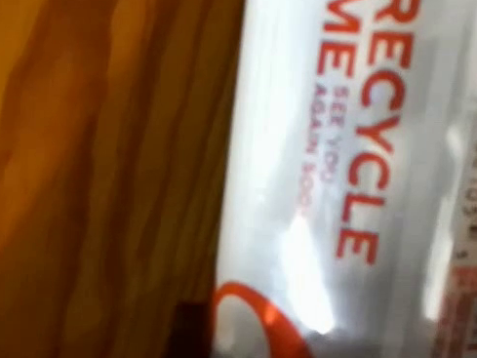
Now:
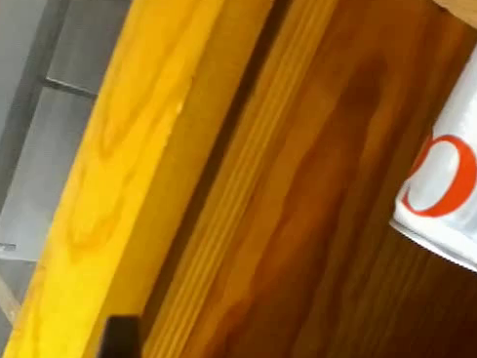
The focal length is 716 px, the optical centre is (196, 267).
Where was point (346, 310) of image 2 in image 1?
[140, 270]
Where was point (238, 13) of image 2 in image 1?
out of view
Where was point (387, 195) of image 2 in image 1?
[161, 122]
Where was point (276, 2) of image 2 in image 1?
out of view
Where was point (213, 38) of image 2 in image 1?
out of view
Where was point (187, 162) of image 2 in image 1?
out of view
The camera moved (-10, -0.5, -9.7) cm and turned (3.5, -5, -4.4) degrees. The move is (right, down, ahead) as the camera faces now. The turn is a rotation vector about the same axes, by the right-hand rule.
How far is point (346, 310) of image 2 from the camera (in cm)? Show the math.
Same point in image 1: (140, 270)
Lens distortion: small
Corrected for the turn = (140, 270) rotated by (-3.5, 5, 4.4) degrees = (201, 312)
Parallax in x = 201 − 346 = -145 px
Pixels from centre = 201 − 196 = 5 px
Depth = (focal length × move right − pixels from centre × move ahead) ÷ parallax = (716 × (-10) − 5 × (-9.7)) ÷ (-145) = (-7160 − (-48.5)) ÷ (-145) = -7111.5 ÷ (-145) = 49.0 cm
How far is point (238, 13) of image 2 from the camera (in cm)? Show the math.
Same point in image 1: out of view, so can't triangulate
Depth ≈ 30.6 cm
